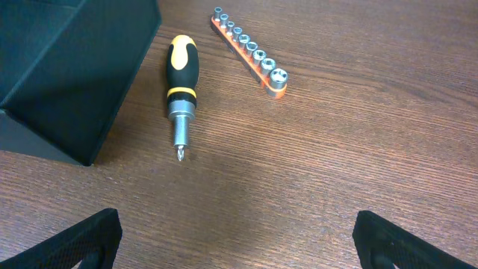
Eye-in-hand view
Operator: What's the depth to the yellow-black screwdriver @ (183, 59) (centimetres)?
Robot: 20.8cm.
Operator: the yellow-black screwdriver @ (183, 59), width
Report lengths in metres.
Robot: 0.023m.
